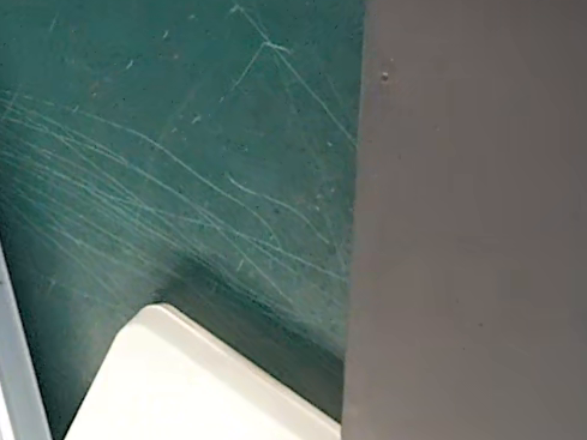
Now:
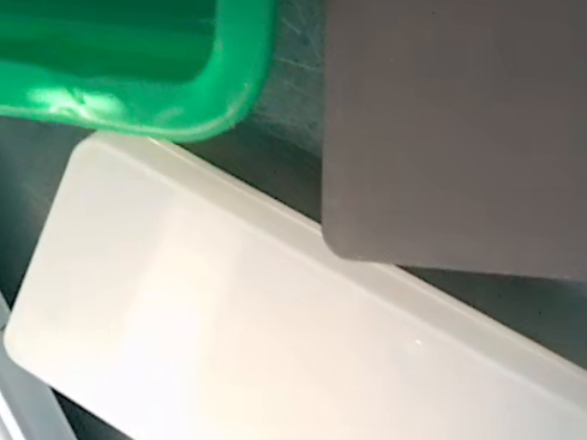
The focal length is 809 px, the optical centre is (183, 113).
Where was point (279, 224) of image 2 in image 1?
[301, 422]
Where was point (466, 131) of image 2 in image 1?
[474, 358]
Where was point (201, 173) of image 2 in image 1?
[231, 363]
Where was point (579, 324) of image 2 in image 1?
out of view
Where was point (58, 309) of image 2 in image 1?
out of view
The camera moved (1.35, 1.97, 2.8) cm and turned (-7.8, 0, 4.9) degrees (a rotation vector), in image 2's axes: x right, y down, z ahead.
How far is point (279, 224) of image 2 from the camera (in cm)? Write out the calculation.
In image 1: (301, 422)
Lens distortion: small, but non-square pixels can throw off triangulation
Estimated depth ≈ 20.9 cm
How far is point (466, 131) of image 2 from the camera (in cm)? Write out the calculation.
In image 1: (474, 358)
Lens distortion: small, but non-square pixels can throw off triangulation
Estimated depth ≈ 18.4 cm
